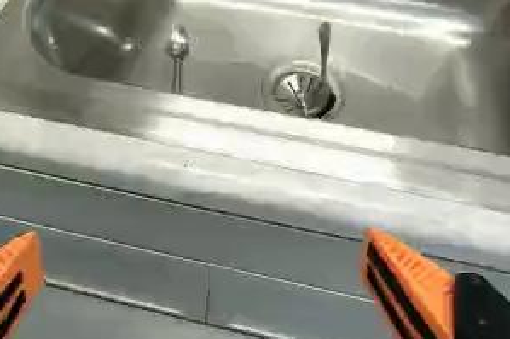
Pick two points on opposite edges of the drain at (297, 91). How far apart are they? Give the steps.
Real size ≈ 8.8 cm
Endpoints: (268, 91), (335, 91)
Apparent size = 335 − 268 = 67 px
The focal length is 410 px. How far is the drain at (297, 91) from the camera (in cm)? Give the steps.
Depth = focal length × real size / apparent size = 410 × 8.8 / 67 = 53.9 cm
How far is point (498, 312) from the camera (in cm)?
11.7
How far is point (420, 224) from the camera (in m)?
0.277
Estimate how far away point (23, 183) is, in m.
0.360
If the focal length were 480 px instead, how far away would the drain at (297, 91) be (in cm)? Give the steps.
Depth = focal length × real size / apparent size = 480 × 8.8 / 67 = 63.0 cm
